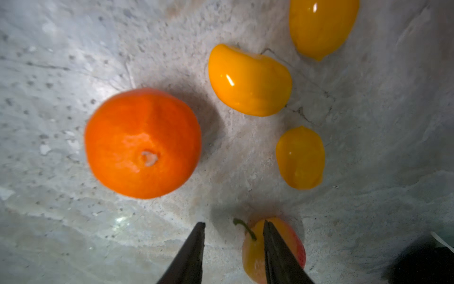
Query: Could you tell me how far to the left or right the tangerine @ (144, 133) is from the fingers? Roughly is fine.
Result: 3 centimeters to the left
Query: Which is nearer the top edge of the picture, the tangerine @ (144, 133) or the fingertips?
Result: the tangerine @ (144, 133)
